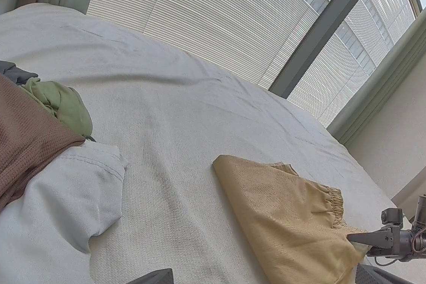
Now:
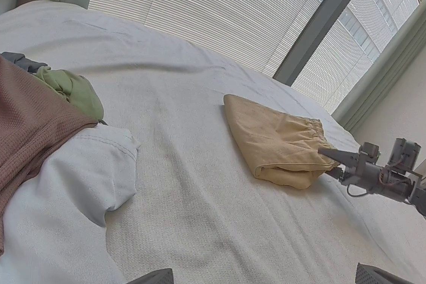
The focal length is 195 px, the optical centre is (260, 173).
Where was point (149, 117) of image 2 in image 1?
[139, 133]
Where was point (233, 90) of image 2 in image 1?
[228, 103]
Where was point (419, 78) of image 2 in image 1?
[414, 92]
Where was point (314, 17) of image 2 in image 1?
[312, 30]
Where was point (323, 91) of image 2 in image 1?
[318, 104]
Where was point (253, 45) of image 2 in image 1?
[250, 57]
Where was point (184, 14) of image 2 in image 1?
[182, 24]
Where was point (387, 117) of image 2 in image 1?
[382, 130]
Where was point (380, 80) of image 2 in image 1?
[375, 94]
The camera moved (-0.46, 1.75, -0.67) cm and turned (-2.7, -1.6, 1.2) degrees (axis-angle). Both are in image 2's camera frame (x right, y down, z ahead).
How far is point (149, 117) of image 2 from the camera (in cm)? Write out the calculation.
Match in image 1: (139, 133)
Lens distortion: too large to triangulate
Depth by eye ≈ 28.2 cm
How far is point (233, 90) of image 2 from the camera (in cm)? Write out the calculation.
Match in image 1: (228, 103)
Lens distortion: small
With the camera's turn undone = (228, 103) rotated by (2.7, 1.6, -1.2) degrees = (231, 93)
Parallax in y = 93 - 90 = 3 px, too small to triangulate
Depth by eye ≈ 58.4 cm
